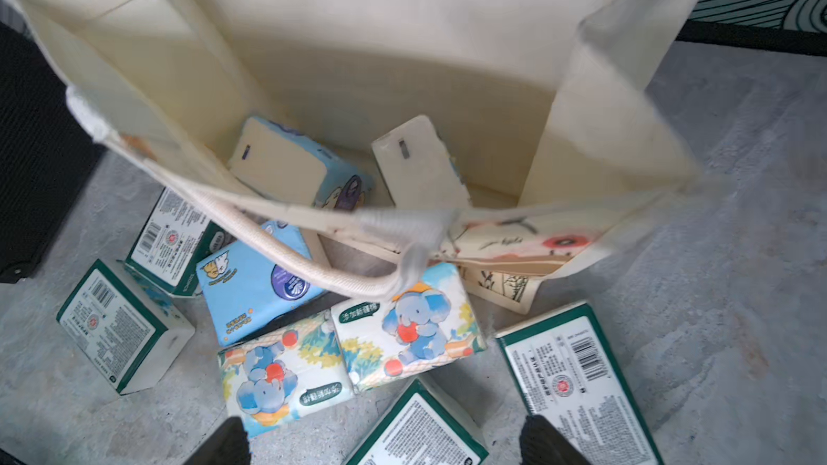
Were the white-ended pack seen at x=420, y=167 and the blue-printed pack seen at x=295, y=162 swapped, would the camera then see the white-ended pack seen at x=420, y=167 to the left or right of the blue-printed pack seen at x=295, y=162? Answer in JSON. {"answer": "left"}
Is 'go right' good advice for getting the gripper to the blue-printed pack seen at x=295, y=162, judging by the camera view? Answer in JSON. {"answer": "no"}
